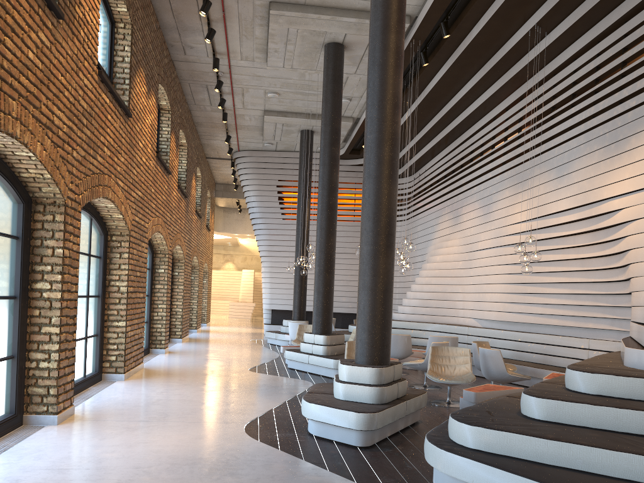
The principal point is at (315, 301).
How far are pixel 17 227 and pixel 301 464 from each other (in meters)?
3.48

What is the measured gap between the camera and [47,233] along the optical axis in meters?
5.47

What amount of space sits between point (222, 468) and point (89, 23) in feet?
16.1

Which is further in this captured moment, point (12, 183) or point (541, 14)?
point (541, 14)

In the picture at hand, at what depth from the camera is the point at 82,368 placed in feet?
24.6

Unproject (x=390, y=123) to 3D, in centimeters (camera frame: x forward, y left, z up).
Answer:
(568, -77, 182)

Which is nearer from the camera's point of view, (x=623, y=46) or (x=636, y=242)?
(x=636, y=242)

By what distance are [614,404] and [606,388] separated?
0.99ft

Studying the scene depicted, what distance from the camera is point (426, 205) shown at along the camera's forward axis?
15.5 meters

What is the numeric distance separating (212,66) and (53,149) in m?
6.73

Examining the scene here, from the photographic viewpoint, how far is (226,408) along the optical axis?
666 cm

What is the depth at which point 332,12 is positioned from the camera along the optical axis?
910 centimetres

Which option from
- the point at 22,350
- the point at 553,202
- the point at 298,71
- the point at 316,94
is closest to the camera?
the point at 22,350

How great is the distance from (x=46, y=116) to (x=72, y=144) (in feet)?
2.23

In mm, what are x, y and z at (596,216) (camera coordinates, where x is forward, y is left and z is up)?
(7870, -3988, 1213)

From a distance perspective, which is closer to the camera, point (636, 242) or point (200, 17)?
point (636, 242)

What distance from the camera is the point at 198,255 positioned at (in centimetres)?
1831

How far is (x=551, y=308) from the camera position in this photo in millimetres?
9519

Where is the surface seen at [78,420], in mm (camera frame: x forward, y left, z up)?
(5742, 2450, -1232)

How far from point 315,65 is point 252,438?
831 centimetres

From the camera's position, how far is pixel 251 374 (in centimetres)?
956

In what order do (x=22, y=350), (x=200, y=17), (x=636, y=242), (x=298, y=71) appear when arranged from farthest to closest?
(x=298, y=71) → (x=200, y=17) → (x=636, y=242) → (x=22, y=350)

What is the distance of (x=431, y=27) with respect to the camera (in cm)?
922
